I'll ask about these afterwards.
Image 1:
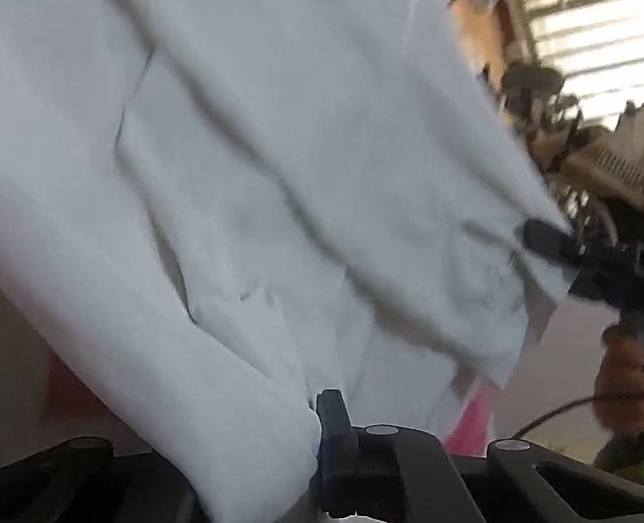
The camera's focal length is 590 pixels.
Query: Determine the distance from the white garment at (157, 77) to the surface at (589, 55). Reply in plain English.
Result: The white garment at (157, 77) and the surface at (589, 55) sit about 2.824 m from each other.
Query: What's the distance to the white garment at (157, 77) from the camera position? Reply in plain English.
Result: From the viewpoint of this photo, the white garment at (157, 77) is 0.177 m away.
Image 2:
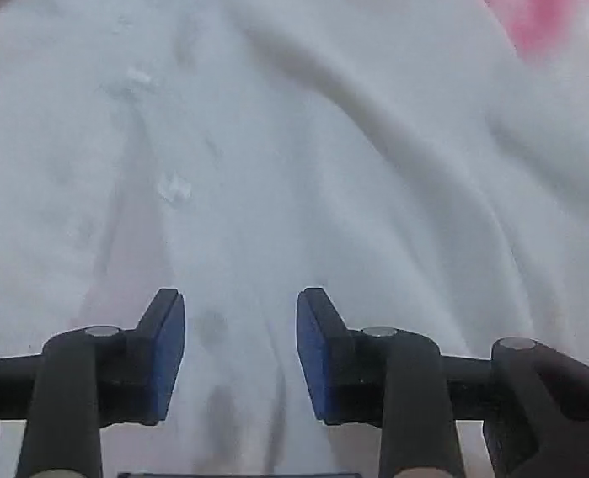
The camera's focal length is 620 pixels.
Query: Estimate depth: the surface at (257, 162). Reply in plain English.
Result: From where the picture was taken, the surface at (257, 162) is about 0.235 m away.
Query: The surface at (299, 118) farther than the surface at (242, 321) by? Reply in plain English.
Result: The extra depth of the surface at (299, 118) over the surface at (242, 321) is 0.043 m.
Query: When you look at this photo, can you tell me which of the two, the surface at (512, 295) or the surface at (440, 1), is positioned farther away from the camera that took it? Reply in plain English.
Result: Comparing the surface at (512, 295) with the surface at (440, 1), the object at greater depth is the surface at (440, 1).
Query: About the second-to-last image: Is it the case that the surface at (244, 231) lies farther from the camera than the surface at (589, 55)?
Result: No.
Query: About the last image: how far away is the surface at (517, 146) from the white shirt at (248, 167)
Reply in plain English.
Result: The white shirt at (248, 167) and the surface at (517, 146) are 0.099 m apart.
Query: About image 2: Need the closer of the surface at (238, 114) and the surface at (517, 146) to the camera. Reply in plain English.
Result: The surface at (238, 114) and the surface at (517, 146) differ in depth, and the closer of them is the surface at (517, 146).
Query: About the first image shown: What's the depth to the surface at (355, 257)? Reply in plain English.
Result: The camera sees the surface at (355, 257) at a depth of 0.255 m.
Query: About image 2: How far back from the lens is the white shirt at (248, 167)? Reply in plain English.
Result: The camera sees the white shirt at (248, 167) at a depth of 0.234 m.
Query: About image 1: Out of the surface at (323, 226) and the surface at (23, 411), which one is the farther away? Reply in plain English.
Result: Ranking the surface at (323, 226) and the surface at (23, 411) by depth, the farther comes out as the surface at (323, 226).
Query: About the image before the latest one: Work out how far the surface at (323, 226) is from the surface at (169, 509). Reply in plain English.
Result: Measured point to point, the surface at (323, 226) and the surface at (169, 509) are 0.172 m apart.
